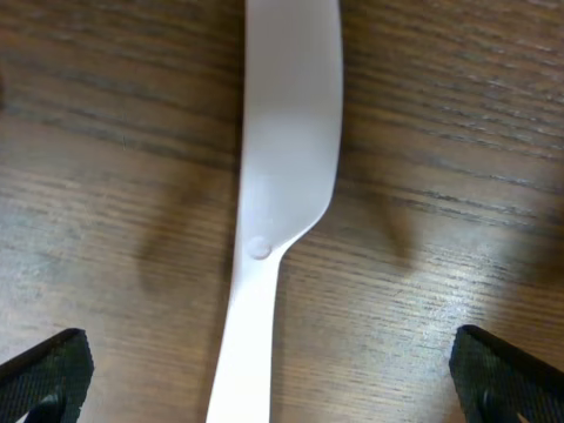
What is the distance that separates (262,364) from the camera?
120 millimetres

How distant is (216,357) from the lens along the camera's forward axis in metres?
0.119

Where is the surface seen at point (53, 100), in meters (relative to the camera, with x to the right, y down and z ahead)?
(-0.052, -0.025, 0.084)

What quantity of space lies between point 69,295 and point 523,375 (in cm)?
11.2

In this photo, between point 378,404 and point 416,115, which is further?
point 378,404

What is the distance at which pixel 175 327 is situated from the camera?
11.3 cm

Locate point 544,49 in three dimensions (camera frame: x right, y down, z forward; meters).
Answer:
(0.056, -0.035, 0.082)

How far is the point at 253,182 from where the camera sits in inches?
3.66

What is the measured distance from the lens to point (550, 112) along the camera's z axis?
0.088m

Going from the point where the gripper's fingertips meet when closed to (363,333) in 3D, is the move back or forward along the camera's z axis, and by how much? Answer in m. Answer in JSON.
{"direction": "forward", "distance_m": 0.020}

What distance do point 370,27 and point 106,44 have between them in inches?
2.20

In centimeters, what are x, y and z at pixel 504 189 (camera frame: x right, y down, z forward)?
(5.5, -0.5, 9.6)

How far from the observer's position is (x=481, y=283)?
0.354ft

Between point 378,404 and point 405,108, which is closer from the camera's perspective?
point 405,108

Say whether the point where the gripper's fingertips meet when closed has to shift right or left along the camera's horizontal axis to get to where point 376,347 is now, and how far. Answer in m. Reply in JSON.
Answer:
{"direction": "right", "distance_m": 0.032}

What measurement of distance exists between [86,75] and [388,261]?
0.284 ft

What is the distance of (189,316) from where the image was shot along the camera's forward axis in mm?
111

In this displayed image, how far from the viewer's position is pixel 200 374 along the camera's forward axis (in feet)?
0.400

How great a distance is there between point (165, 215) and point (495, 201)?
84 millimetres

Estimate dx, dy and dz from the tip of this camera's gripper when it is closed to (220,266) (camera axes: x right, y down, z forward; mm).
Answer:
(-14, -19, 9)

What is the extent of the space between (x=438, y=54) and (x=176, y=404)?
130 mm

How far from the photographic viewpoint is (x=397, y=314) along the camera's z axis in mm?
112

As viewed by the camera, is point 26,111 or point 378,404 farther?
point 378,404

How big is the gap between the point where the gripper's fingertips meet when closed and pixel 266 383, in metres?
0.036

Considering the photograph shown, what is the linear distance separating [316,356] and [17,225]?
3.66 inches
